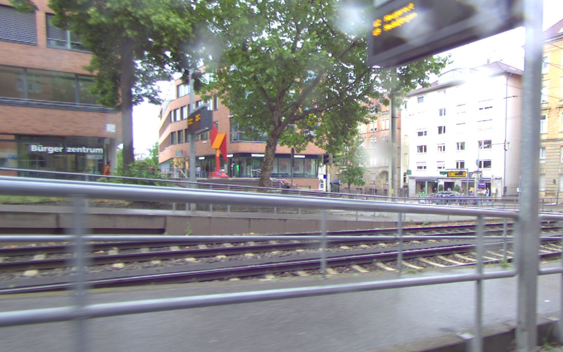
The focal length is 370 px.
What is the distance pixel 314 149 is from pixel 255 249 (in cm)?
4020

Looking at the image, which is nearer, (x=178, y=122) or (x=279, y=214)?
(x=279, y=214)

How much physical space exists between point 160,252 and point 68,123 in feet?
66.7

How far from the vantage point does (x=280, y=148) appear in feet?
150

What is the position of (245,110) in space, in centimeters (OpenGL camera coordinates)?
(-207, 371, -2260)

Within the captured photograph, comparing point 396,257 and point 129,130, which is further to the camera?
point 129,130

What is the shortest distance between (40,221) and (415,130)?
63.1 m

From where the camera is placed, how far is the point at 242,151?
45381mm

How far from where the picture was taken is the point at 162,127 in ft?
244

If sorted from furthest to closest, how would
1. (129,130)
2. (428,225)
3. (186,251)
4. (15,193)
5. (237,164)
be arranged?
(237,164) → (129,130) → (15,193) → (428,225) → (186,251)

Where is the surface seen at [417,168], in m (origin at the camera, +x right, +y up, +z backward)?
(23.82, 1.26, -63.94)

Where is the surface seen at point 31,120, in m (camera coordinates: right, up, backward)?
(-14.68, 3.10, -23.54)

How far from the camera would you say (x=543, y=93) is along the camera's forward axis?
103 inches

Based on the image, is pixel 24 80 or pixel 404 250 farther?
pixel 24 80

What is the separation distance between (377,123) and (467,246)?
65.2 meters

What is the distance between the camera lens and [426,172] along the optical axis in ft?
203

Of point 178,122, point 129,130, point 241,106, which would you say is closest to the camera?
point 129,130

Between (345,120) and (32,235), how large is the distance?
1765cm

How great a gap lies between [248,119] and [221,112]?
25.1m

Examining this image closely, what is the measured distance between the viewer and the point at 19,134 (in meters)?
23.5

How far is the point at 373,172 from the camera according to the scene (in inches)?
2927

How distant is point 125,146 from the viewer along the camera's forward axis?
16.5 meters

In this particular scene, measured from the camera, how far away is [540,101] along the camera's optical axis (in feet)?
8.60
